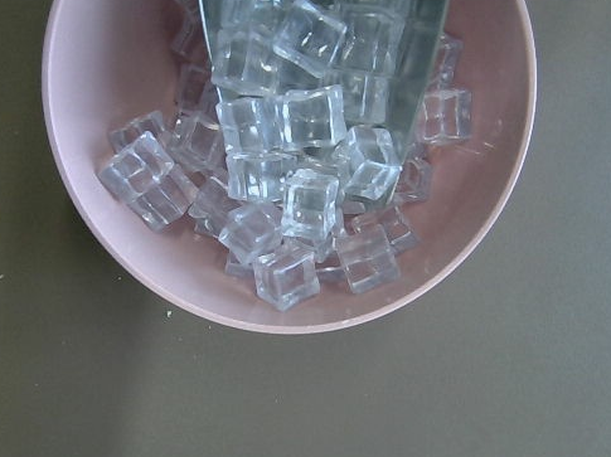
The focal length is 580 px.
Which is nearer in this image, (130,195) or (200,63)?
(130,195)

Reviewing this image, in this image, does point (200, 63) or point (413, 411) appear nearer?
point (200, 63)

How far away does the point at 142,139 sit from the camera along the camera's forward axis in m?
0.266

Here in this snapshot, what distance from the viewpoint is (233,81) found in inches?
9.66

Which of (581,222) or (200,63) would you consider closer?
(200,63)

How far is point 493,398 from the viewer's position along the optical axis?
35.7cm

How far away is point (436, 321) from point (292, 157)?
15.6cm

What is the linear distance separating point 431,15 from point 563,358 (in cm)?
23.1

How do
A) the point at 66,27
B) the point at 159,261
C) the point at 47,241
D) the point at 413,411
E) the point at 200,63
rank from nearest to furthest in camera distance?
the point at 66,27
the point at 159,261
the point at 200,63
the point at 47,241
the point at 413,411

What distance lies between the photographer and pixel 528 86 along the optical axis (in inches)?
9.60

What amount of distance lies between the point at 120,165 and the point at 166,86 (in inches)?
2.51

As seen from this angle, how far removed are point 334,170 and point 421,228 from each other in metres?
0.062

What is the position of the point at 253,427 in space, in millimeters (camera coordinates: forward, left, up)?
(348, 31, -121)

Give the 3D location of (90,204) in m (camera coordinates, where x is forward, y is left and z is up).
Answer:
(0.241, 0.090, 0.010)

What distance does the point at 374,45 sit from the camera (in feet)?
0.800

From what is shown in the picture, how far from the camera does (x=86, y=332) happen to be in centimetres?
33.5

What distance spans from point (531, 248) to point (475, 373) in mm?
82

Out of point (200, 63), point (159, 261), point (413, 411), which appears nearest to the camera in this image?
point (159, 261)

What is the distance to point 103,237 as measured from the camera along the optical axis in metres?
0.237

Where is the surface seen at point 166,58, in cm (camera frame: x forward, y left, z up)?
(30.3, 7.2, 8.8)

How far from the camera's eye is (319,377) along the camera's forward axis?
34.7 centimetres

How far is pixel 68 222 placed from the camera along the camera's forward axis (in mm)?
328

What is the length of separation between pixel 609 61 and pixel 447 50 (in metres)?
0.122
